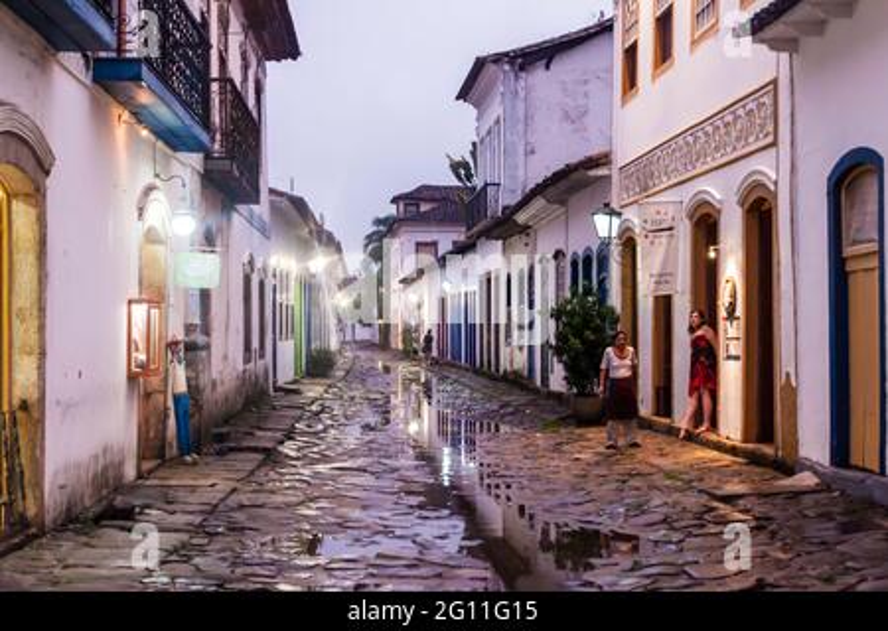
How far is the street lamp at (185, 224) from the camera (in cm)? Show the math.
Edges: (183, 209), (183, 236)
Actual size ~ 31.3 cm
Size in the image = 236 - 209 = 27 px
Focal length ~ 1180 px
Distance = focal length * actual size / size in the image = 1180 * 31.3 / 27 = 1367.9 cm
